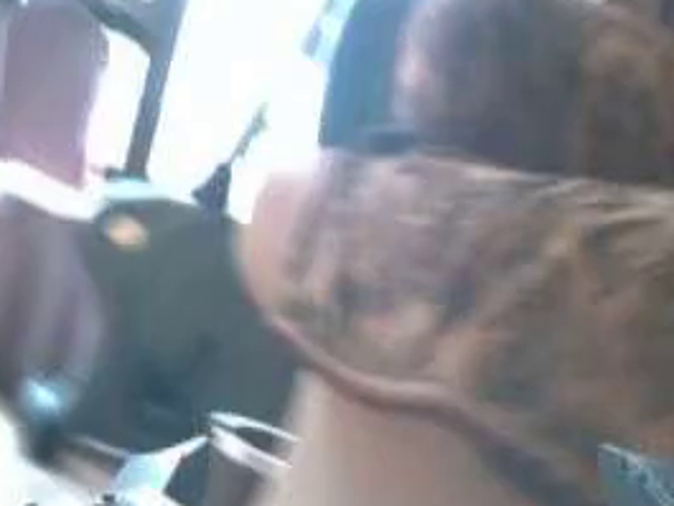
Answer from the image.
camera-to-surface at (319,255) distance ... 3.0 feet
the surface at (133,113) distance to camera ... 9.5 feet
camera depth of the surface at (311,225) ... 3.2 feet
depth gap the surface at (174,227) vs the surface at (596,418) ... 5.1 feet
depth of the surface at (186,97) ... 9.7 feet
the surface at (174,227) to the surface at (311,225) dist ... 3.8 feet
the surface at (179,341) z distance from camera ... 6.8 feet
